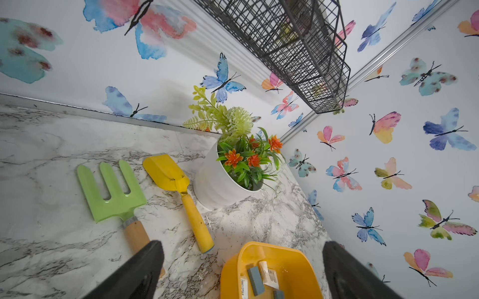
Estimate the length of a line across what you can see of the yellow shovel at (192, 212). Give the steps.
Physical span ≈ 19.5 cm
Edge pixels: (154, 156), (213, 243)
Span in pixels = √((213 − 154)² + (243 − 156)²) = 105 px
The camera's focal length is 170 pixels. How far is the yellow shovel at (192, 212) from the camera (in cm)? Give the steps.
Distance from the camera = focal length × physical span ÷ span in pixels = 170 × 19.5 ÷ 105 = 31.6 cm
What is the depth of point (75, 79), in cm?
28.3
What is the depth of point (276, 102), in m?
0.640
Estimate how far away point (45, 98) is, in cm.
28.3
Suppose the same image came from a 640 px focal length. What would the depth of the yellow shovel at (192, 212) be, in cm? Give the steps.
Distance from the camera = focal length × physical span ÷ span in pixels = 640 × 19.5 ÷ 105 = 118.9 cm
